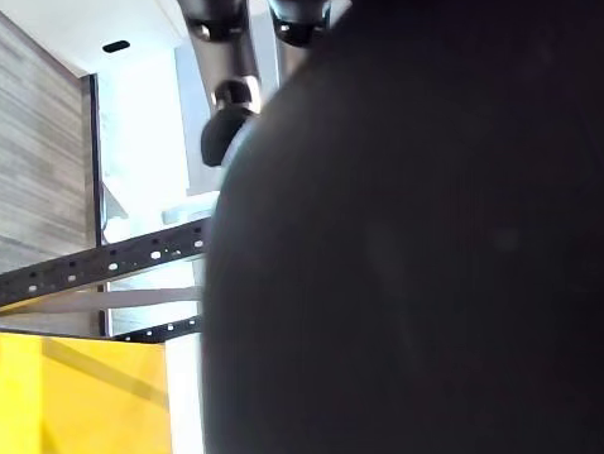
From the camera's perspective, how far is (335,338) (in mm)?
54

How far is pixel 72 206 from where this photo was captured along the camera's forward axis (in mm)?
1098

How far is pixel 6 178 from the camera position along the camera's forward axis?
0.963 m

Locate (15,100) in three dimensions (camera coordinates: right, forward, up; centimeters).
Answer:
(-67.2, 103.5, 29.5)

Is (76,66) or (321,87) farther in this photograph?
(76,66)

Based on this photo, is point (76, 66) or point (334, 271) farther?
point (76, 66)

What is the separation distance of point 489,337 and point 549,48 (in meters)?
0.037

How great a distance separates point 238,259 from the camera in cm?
6.4

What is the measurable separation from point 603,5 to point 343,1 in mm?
42

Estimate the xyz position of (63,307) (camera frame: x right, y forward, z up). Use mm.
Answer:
(-302, 536, -105)

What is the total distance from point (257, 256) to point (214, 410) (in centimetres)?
2.4

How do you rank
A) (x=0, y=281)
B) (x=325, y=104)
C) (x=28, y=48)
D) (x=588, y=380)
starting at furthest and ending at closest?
(x=28, y=48)
(x=0, y=281)
(x=325, y=104)
(x=588, y=380)

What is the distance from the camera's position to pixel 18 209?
965 mm

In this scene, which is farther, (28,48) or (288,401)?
(28,48)

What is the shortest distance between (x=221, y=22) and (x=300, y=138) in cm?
4.6

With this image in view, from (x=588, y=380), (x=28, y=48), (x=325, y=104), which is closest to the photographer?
(x=588, y=380)

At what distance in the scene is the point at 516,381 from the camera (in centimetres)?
4.4

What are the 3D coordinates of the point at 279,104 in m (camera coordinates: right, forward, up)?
(-0.003, 0.067, 0.020)

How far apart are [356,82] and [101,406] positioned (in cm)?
79.4

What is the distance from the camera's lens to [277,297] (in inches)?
2.36

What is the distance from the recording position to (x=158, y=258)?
48.6 centimetres

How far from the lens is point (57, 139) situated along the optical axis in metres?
1.113
